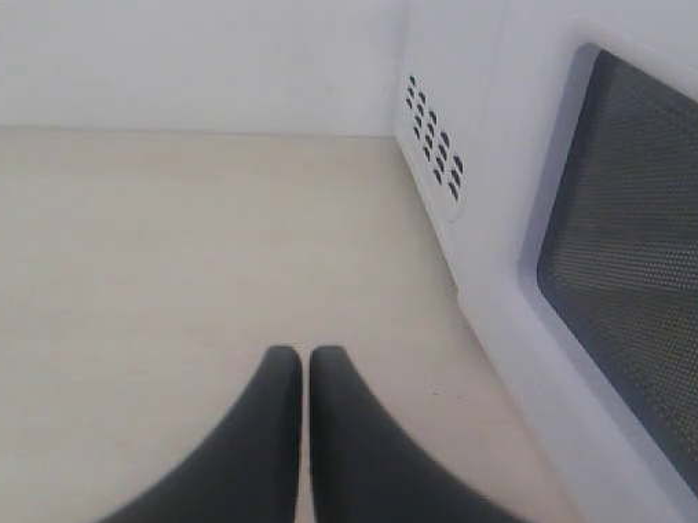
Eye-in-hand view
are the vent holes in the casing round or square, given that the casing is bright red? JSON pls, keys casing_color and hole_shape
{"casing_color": "white, not red", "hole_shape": "rounded"}
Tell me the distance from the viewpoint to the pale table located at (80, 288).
approximately 0.447 meters
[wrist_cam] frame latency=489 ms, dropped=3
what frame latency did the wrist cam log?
The logged frame latency was 489 ms.
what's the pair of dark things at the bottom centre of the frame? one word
Gripper
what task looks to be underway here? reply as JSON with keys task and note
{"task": "unclear", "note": "the gripper isn't holding anything visible, so no specific task can be confirmed"}
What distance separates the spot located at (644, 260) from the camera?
approximately 0.271 meters
